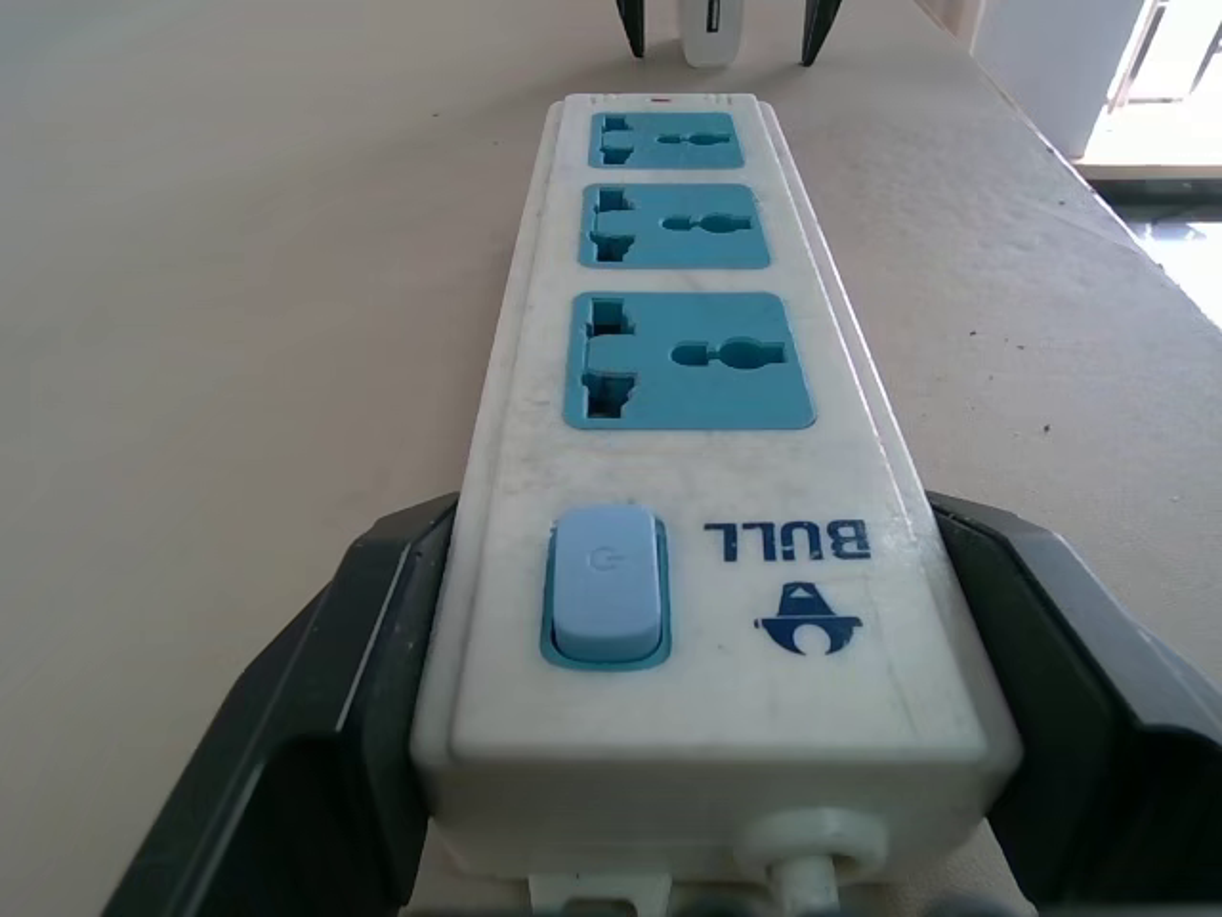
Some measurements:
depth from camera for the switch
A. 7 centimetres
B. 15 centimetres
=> A
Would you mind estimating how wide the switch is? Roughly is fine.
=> 1 centimetre
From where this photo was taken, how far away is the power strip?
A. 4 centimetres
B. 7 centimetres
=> B
